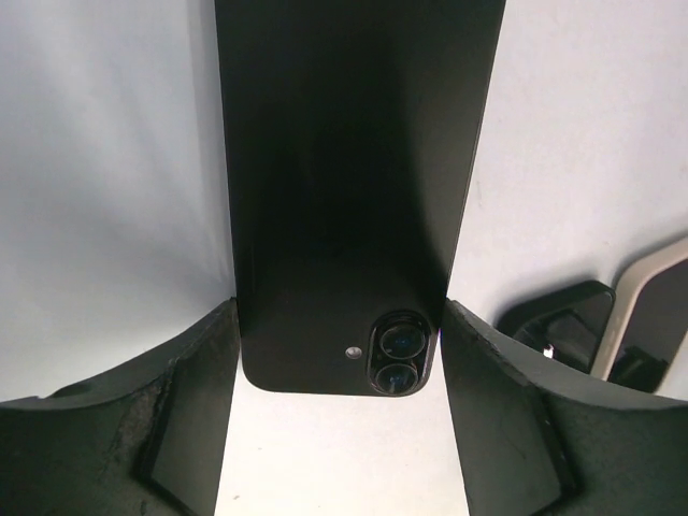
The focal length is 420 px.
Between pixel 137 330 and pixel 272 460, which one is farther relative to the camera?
pixel 272 460

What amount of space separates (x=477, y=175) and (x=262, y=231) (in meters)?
0.089

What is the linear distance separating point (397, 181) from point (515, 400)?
67 millimetres

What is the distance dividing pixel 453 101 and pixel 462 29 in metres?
0.017

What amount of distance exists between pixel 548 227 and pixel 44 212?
0.195m

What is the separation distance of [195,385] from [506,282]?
0.156 m

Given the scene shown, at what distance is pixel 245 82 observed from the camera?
0.346 feet

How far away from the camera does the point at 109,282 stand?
0.420 feet

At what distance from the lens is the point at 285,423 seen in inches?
7.50

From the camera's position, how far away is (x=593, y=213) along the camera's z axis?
8.07 inches

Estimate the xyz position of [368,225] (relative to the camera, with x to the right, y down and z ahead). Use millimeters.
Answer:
(6, -11, 127)

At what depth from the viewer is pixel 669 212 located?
230 mm

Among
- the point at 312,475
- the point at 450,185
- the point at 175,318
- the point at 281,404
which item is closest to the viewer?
the point at 450,185

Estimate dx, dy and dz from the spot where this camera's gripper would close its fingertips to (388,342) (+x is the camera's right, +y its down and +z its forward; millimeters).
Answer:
(16, 10, -4)

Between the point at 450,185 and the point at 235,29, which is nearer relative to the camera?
the point at 235,29

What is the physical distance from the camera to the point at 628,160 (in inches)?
7.70

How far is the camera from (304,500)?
0.228 meters

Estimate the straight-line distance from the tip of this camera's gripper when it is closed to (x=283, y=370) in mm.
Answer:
31

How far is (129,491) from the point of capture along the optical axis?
71 mm

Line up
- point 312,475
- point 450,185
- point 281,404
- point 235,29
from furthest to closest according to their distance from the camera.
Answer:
1. point 312,475
2. point 281,404
3. point 450,185
4. point 235,29

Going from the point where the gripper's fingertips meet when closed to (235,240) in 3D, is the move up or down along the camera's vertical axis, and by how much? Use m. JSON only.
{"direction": "up", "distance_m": 0.024}

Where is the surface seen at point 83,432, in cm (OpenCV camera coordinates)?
(-3.6, 2.4, 5.7)

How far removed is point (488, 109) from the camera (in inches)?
5.94

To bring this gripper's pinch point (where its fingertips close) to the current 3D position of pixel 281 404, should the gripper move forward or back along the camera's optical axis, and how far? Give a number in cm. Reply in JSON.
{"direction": "forward", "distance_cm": 3.4}

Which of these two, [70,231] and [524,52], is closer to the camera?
[70,231]

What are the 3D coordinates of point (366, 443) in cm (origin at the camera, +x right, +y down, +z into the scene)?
(1.0, 9.8, 22.4)
